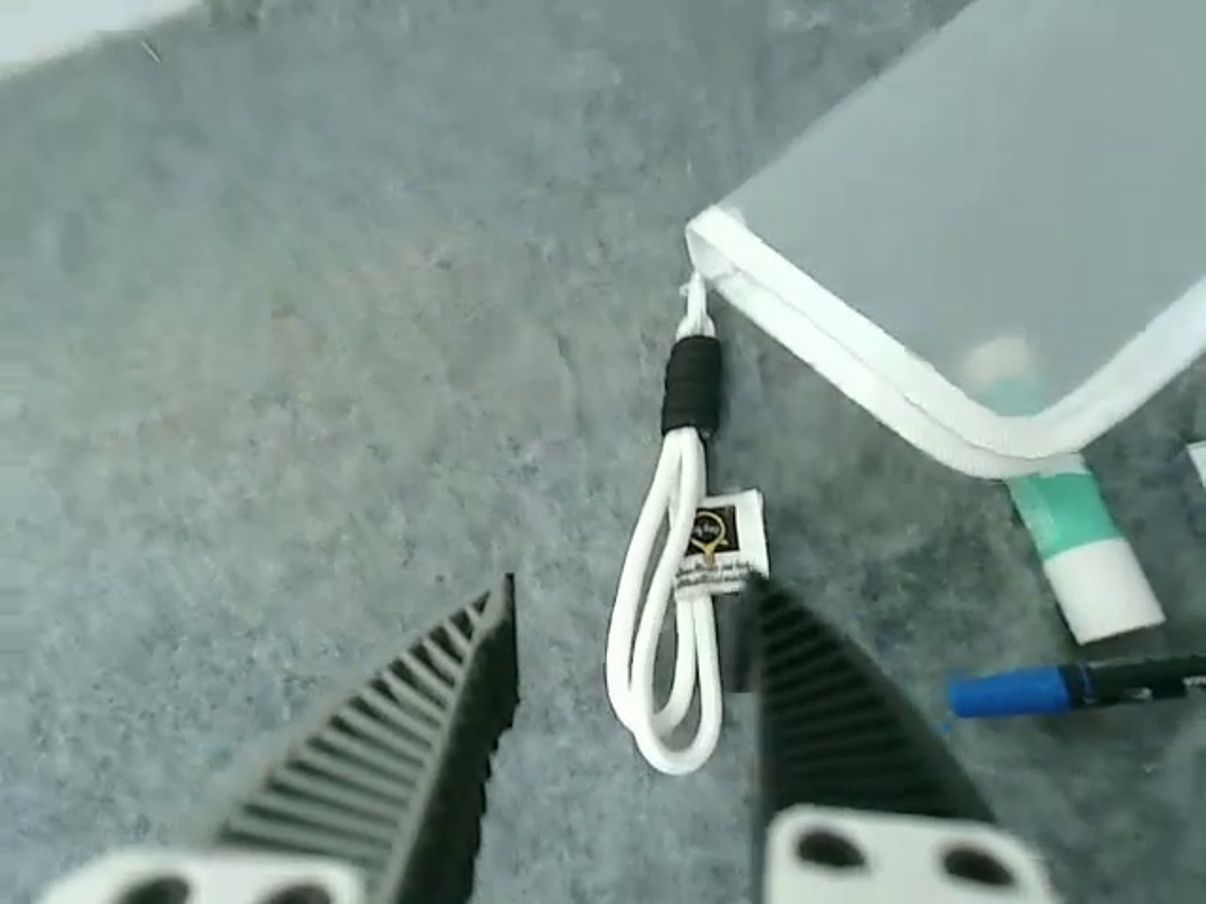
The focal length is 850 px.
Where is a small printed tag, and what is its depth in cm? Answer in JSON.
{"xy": [726, 550], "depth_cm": 23.7}
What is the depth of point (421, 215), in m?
0.293
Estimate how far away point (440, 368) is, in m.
0.276
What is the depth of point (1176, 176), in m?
0.239
